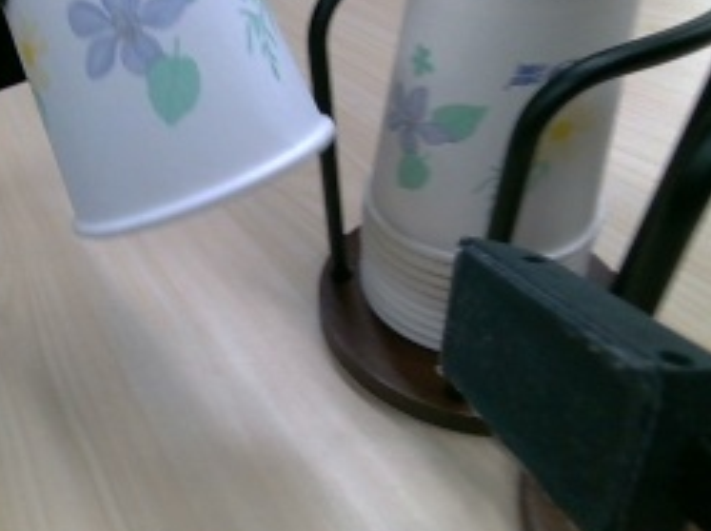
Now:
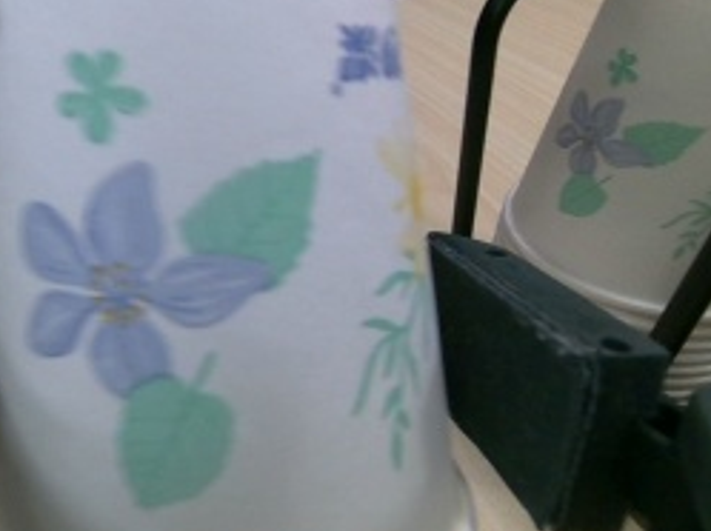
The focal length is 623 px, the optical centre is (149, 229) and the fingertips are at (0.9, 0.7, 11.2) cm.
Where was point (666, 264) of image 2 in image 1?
[483, 222]
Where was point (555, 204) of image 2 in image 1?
[395, 181]
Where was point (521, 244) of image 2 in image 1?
[379, 221]
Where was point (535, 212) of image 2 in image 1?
[384, 190]
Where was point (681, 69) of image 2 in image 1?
[461, 60]
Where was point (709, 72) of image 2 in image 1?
[481, 61]
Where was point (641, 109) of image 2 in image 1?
[440, 94]
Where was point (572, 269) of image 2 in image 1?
[415, 235]
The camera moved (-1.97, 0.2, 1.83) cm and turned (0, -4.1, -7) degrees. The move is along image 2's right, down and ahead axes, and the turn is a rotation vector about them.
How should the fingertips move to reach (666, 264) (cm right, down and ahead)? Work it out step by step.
In image 1: (483, 222)
Lens distortion: small
With the camera's turn undone = (483, 222) rotated by (0, 4.1, 7) degrees = (541, 267)
Disparity in x = 541 − 666 = -125 px
Pixels from centre = 541 − 149 = 392 px
Depth = (focal length × move right − pixels from centre × move ahead) / disparity = (623 × (-1.97) − 392 × 1.83) / (-125) = (-1227.31 − 717.36) / (-125) = -1944.67 / (-125) = 15.6 cm
Right of the camera ≈ 13.1 cm
Down from the camera ≈ 0.9 cm
From the fingertips = (right, down, depth) − fingertips = (13.1, 0.9, 15.6) − (0.9, 0.7, 11.2) = (12.2, 0.2, 4.4) cm
Is that point where the fingertips would close? no
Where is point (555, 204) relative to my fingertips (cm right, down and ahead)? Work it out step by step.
In image 1: (395, 181)
Lens distortion: small
With the camera's turn undone = (395, 181) rotated by (0, 4.1, 7) degrees = (452, 214)
Disparity in x = 452 − 555 = -103 px
Pixels from centre = 452 − 149 = 303 px
Depth = (focal length × move right − pixels from centre × move ahead) / disparity = (623 × (-1.97) − 303 × 1.83) / (-103) = (-1227.31 − 554.49) / (-103) = -1781.8 / (-103) = 17.3 cm
Right of the camera = (x − centre x) × depth / focal length = (555 − 149) × 17.3 / 623 = 11.3 cm
Down from the camera = (y − centre y) × depth / focal length = (204 − 229) × 17.3 / 623 = -0.7 cm
From the fingertips = (right, down, depth) − fingertips = (11.3, -0.7, 17.3) − (0.9, 0.7, 11.2) = (10.4, -1.4, 6.1) cm
Is that point where the fingertips would close? no
